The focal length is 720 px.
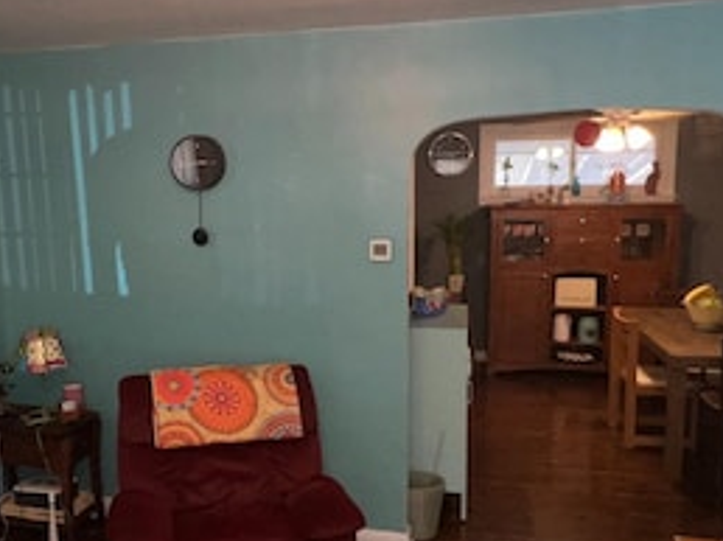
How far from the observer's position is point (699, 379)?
14.5 feet

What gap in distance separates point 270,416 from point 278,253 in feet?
2.50

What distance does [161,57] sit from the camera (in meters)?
3.21

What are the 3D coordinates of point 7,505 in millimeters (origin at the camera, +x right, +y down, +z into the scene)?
(-1691, 1114, 3175)

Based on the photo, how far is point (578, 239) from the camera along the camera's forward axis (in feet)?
20.5

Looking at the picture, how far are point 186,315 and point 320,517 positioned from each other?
1275 mm

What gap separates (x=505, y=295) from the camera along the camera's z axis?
6.36 metres

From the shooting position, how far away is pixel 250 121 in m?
3.21

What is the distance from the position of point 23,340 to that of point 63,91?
1.22 m

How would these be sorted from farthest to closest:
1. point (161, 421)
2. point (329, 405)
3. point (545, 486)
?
1. point (545, 486)
2. point (329, 405)
3. point (161, 421)

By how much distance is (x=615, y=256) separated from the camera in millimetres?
6248

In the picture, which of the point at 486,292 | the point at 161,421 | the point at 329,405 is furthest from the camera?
the point at 486,292

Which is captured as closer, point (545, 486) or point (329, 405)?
point (329, 405)

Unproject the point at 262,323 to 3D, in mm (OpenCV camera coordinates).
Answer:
(-496, 248, 3340)

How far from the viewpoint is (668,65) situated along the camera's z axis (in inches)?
118

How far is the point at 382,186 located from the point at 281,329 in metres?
0.80

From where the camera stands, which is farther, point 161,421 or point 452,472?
point 452,472

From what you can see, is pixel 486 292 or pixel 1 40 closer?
pixel 1 40

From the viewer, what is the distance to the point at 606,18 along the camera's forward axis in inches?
118

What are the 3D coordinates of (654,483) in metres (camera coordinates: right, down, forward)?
(1.53, 1.16, 4.27)

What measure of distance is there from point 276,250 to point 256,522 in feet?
3.94

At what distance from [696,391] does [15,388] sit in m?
3.68

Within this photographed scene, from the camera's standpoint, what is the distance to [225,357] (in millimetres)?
3388
